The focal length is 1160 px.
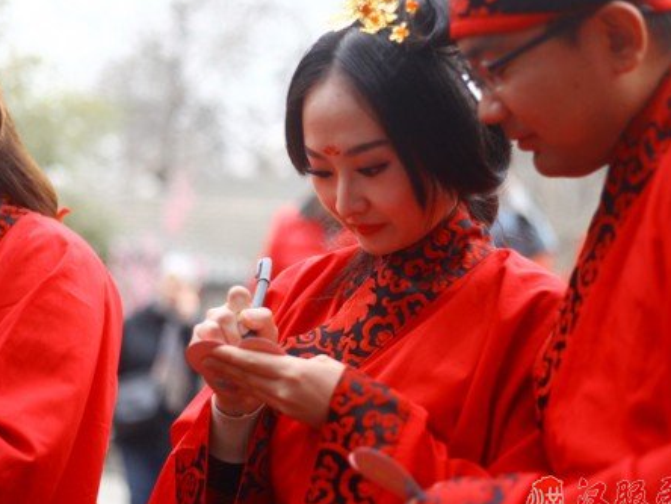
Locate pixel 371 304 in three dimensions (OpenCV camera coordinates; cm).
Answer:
(6, 10, 209)

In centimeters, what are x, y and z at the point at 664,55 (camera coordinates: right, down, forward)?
(45, -27, 159)

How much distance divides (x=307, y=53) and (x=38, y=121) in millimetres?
10226

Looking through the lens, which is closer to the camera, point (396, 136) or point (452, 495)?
point (452, 495)

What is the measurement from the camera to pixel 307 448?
197 cm

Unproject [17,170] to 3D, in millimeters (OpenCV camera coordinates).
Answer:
(-686, -176, 2525)

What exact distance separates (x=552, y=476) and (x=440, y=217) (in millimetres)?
626

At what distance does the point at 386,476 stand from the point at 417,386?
0.36 meters

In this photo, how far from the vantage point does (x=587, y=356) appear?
1599 millimetres

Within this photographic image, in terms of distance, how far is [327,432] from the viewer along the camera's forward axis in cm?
180

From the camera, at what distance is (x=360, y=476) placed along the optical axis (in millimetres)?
1813

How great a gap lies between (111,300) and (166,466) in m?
0.44

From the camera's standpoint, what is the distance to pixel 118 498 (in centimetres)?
1016

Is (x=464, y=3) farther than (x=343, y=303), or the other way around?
(x=343, y=303)

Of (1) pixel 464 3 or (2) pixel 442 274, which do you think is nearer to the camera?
(1) pixel 464 3

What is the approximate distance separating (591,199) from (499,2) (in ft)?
41.5

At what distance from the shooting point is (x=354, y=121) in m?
1.98

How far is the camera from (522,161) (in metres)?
13.1

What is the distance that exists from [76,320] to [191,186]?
26002mm

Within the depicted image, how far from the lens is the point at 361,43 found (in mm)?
2060

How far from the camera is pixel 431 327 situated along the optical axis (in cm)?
198
